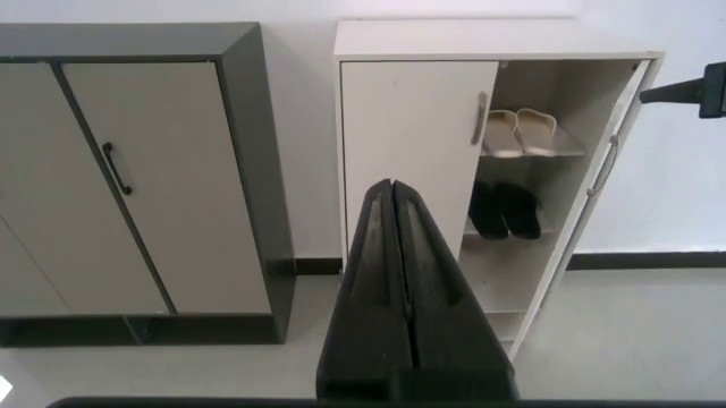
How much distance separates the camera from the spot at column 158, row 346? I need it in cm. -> 98.2 centimeters
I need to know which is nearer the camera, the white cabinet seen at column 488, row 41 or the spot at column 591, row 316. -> the white cabinet seen at column 488, row 41
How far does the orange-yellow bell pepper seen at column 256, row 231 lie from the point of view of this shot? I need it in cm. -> orange-yellow bell pepper not found
